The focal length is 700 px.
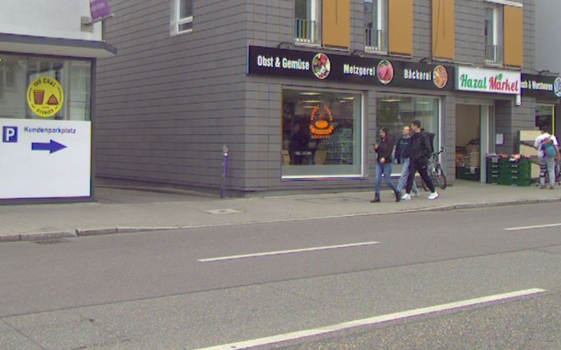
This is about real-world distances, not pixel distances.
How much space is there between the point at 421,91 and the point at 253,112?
6.36m

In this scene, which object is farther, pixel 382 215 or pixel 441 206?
pixel 441 206

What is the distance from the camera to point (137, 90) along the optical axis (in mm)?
20049

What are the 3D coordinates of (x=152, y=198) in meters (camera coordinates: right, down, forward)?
(-2.70, 0.49, 14.65)

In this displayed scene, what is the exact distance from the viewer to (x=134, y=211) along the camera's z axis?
1243 centimetres

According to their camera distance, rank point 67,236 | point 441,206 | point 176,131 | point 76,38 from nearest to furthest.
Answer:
point 67,236 → point 76,38 → point 441,206 → point 176,131

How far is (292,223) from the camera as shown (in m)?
11.7

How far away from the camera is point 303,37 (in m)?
18.0

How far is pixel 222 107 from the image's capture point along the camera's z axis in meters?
17.2

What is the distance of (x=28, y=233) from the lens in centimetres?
991

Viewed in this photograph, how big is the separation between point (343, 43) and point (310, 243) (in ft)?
33.7

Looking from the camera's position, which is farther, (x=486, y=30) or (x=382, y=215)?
(x=486, y=30)

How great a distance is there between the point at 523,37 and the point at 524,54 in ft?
1.82

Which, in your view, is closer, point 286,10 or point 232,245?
point 232,245

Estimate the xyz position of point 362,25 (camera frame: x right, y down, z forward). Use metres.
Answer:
(2.15, -3.91, 19.57)

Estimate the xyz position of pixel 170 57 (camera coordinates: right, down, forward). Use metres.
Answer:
(-2.98, -3.06, 18.81)

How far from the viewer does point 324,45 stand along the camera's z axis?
60.0ft

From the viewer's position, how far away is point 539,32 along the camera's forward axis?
26.8 metres

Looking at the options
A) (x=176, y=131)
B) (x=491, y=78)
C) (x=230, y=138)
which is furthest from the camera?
(x=491, y=78)

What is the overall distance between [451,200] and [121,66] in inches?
404

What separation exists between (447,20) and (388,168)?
6646mm

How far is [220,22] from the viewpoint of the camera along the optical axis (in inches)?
671

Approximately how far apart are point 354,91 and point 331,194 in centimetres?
384
